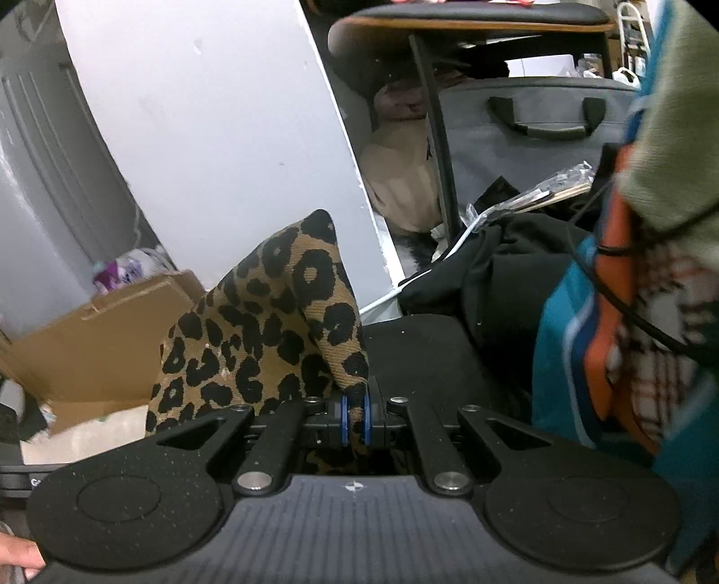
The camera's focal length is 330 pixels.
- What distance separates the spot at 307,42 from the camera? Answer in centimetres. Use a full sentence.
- The estimated depth of the spot at 307,42 from the camera is 22.2 centimetres.
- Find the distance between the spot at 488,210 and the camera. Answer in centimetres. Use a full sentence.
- The camera is separated from the spot at 488,210 by 43.9 centimetres.
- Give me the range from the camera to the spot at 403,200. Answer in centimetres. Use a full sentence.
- The depth of the spot at 403,200 is 58.1 centimetres.
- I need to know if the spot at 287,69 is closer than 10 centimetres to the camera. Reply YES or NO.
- NO
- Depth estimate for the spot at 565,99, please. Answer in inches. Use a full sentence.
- The z-distance from the camera to the spot at 565,99 is 13.4 inches.
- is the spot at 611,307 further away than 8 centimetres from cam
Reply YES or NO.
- YES
